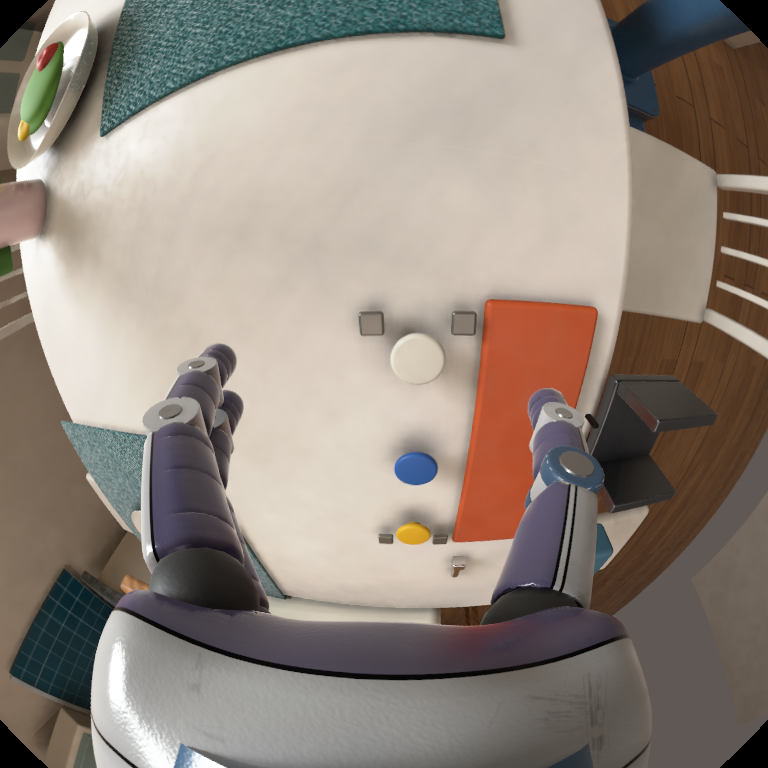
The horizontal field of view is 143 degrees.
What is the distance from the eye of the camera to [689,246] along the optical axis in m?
0.405

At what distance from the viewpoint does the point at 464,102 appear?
0.573 ft

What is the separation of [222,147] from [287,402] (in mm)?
280

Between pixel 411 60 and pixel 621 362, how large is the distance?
1353mm

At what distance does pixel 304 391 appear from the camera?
32.1 centimetres

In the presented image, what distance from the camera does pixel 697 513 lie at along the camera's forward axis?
158.8 cm

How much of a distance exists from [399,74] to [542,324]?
10.27 inches

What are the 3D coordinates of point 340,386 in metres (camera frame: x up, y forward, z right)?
(-0.003, 0.315, -0.045)

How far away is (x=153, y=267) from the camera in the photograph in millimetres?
261

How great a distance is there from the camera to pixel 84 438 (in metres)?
0.417

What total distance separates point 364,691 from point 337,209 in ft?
0.919

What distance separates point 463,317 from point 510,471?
7.99 inches

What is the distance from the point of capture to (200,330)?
0.967ft

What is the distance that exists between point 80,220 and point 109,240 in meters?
0.085

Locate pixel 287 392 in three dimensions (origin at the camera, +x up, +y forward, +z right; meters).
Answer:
(-0.009, 0.324, -0.105)

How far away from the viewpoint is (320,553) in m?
0.484

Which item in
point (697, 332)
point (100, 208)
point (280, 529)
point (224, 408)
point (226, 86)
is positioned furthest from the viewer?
point (697, 332)

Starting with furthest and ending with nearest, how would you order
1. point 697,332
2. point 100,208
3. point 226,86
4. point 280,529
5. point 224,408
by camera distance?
point 697,332 → point 280,529 → point 100,208 → point 226,86 → point 224,408

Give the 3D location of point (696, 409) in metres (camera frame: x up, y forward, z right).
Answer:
(-0.027, 0.202, 0.328)

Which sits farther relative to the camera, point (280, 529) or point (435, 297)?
point (280, 529)

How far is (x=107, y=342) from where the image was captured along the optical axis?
1.022 ft

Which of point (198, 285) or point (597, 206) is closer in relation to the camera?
point (597, 206)

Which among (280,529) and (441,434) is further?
(280,529)
